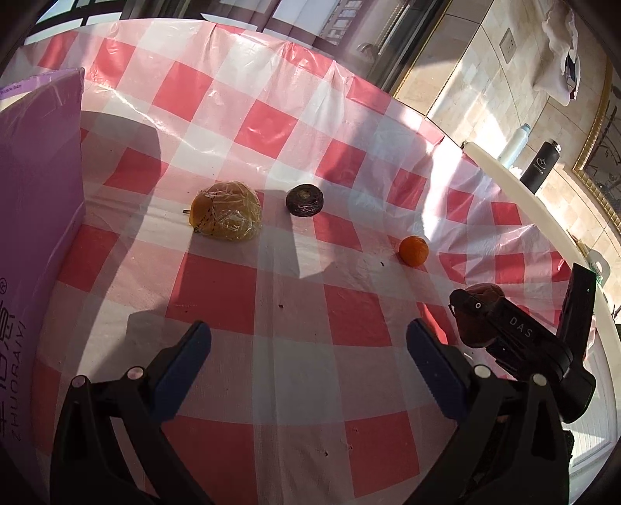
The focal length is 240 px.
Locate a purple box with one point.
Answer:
(38,217)

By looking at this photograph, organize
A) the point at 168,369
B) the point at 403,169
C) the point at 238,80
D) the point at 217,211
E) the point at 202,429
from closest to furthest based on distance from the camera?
1. the point at 168,369
2. the point at 202,429
3. the point at 217,211
4. the point at 238,80
5. the point at 403,169

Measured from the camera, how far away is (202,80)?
7.10 inches

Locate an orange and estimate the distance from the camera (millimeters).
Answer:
(414, 251), 268 millimeters

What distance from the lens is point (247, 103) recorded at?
0.212 meters

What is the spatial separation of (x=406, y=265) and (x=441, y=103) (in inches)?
15.06

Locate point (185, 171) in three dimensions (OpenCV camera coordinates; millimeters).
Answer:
(-132, -90, 221)

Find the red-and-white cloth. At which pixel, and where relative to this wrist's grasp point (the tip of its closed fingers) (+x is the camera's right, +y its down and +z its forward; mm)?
[271,117], offset (-41, -187, 99)

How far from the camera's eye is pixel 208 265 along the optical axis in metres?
0.160

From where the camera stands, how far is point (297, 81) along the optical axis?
0.681ft

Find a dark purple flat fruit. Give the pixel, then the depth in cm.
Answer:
[305,199], 23.7 cm

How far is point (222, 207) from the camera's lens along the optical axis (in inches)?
6.63

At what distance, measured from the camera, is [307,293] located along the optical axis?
182mm

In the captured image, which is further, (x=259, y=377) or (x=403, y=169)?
(x=403, y=169)

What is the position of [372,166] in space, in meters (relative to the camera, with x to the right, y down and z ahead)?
(0.084, -0.119, 0.298)

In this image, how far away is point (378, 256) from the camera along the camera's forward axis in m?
0.265

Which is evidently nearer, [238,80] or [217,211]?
[217,211]

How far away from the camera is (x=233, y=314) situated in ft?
0.468

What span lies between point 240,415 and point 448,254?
37.3 cm

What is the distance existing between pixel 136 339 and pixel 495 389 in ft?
0.536

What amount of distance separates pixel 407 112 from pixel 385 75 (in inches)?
11.20

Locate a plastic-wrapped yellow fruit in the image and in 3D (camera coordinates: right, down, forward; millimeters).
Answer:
(227, 216), at (-61, -30, 169)
